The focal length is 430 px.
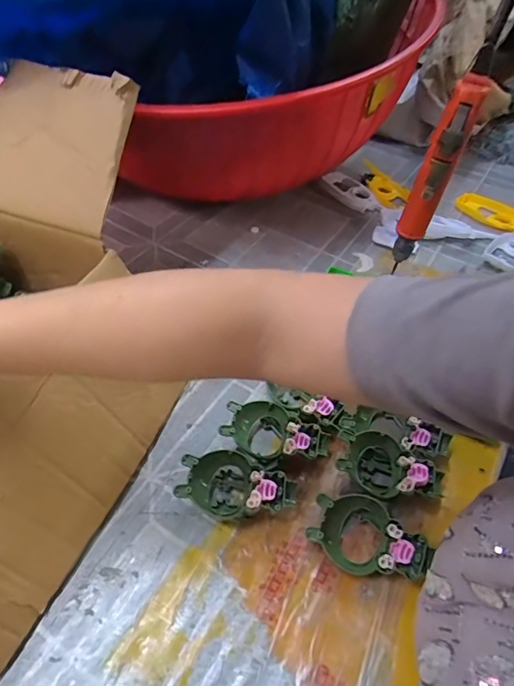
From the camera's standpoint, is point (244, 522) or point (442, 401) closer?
point (442, 401)

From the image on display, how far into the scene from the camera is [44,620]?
1.087ft

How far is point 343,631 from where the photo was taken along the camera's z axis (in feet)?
1.106

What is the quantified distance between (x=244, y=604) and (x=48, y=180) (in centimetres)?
43.1

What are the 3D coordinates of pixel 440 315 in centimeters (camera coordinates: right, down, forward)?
(8.5, -1.3, 20.1)

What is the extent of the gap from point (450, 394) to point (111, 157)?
0.377m

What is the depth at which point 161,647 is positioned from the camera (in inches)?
12.75

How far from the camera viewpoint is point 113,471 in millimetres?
386

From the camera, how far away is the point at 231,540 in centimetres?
37.6

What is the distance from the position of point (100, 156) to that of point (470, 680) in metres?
0.477

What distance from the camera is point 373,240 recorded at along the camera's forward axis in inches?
26.27

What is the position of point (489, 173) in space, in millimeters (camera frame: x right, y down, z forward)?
(456, -332, 851)

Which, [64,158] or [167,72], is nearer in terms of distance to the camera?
[64,158]

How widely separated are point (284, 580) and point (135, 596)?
12.0 centimetres

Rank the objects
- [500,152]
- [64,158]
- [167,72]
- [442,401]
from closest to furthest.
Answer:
[442,401] < [64,158] < [167,72] < [500,152]

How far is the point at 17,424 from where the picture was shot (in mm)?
330

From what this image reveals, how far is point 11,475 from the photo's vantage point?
32.2 centimetres

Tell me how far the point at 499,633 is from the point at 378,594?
0.475 ft

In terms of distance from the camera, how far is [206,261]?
0.619 metres

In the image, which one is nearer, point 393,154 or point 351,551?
point 351,551

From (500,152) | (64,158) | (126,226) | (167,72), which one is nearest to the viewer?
(64,158)

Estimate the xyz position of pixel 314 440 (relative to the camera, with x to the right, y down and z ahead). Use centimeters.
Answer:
(5.4, 9.3, 41.2)

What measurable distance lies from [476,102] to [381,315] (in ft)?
0.973
